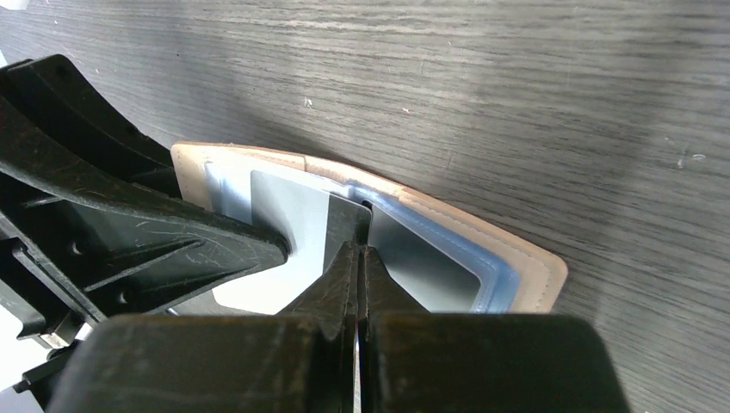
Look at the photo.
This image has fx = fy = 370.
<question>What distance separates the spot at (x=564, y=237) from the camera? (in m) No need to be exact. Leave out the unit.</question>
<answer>0.11</answer>
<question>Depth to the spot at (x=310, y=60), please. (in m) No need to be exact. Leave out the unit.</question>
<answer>0.14</answer>
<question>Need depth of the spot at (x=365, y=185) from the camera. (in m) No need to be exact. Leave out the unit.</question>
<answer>0.14</answer>
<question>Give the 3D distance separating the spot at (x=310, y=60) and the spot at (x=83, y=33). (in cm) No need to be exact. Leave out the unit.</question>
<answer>22</answer>
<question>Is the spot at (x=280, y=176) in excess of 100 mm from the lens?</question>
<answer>yes</answer>
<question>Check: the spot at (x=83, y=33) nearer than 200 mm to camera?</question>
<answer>no</answer>
